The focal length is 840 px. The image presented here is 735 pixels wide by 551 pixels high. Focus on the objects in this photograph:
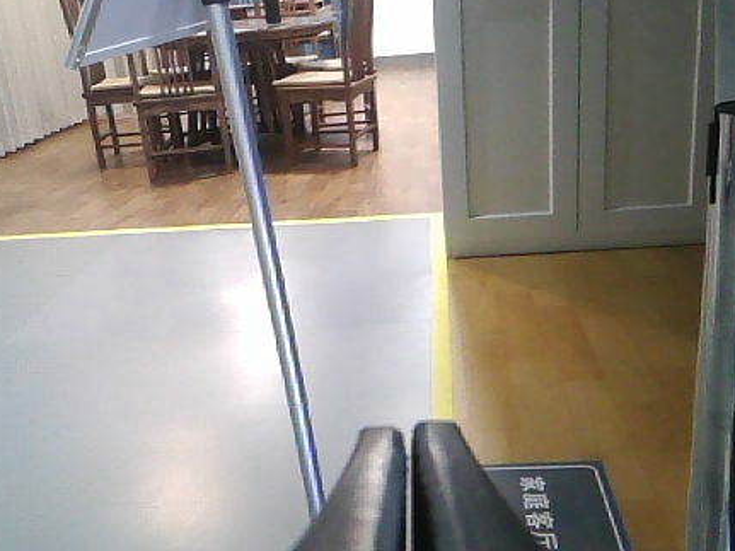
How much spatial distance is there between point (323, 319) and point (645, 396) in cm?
105.5

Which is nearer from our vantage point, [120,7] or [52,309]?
[120,7]

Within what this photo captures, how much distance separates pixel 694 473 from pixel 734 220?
1.185ft

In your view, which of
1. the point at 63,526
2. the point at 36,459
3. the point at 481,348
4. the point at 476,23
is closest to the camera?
the point at 63,526

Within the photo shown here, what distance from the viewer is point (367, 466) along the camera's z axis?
102mm

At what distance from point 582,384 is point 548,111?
1.123m

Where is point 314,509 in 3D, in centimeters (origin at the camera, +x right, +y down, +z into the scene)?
(-6.9, 30.6, 110.8)

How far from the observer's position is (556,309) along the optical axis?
8.398 ft

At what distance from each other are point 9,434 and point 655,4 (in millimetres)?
2294

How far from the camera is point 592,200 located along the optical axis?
2974 mm

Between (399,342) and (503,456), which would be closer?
(503,456)

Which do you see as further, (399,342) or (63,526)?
(399,342)

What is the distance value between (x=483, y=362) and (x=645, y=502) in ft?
2.339

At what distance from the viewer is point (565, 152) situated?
290.8cm

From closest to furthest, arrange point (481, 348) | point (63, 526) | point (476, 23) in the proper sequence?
1. point (63, 526)
2. point (481, 348)
3. point (476, 23)

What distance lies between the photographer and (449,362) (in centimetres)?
230.8

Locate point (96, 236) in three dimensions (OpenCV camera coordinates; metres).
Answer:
(-1.221, -0.178, 3.859)

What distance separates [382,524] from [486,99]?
2.863m

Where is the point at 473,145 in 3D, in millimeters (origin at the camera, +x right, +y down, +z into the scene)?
(368, -454, 2918)

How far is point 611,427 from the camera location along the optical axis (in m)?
1.918

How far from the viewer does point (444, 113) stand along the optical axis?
287.2cm

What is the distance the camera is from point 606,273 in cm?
278.9

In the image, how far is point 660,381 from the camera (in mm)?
2092
